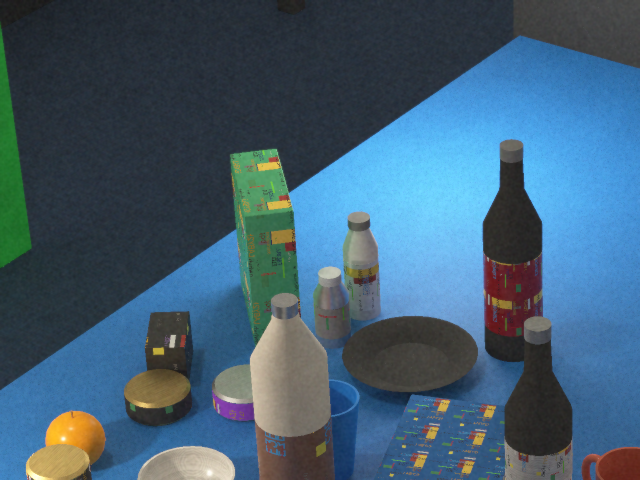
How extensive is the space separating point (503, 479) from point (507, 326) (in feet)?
0.906

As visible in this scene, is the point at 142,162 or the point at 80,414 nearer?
the point at 80,414

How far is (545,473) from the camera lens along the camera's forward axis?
2571 millimetres

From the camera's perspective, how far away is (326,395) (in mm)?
2609

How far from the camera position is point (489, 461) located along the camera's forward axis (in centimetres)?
275.8

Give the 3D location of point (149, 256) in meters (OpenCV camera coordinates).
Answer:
(-0.357, 0.035, 4.812)

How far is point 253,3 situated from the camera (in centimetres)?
584.6

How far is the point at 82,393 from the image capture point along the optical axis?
117.11 inches

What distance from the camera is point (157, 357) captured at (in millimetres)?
2950

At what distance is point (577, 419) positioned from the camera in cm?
286.7

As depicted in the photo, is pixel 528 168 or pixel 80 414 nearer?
pixel 80 414

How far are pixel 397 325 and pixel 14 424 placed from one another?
52.0 centimetres

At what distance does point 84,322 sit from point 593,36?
1377 millimetres

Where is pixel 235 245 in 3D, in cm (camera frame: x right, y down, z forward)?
(-12.0, 0.8, 327.1)

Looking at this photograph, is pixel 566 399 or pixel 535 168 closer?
pixel 566 399

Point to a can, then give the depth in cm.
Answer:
(158, 397), 289.6 cm

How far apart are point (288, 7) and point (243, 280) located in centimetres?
272.8

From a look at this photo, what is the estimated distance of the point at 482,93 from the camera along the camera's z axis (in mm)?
3628
